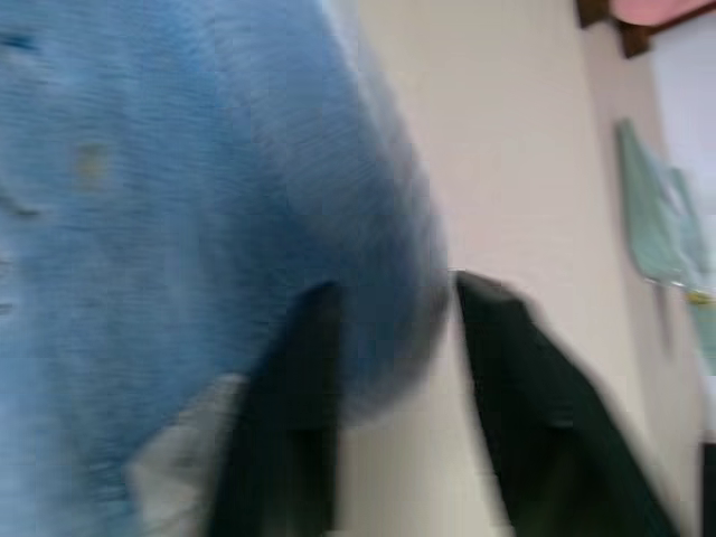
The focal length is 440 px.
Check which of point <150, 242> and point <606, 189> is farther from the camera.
point <606, 189>

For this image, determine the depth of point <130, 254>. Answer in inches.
around 4 inches

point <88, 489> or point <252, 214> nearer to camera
point <88, 489>

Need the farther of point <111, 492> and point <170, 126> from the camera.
point <170, 126>

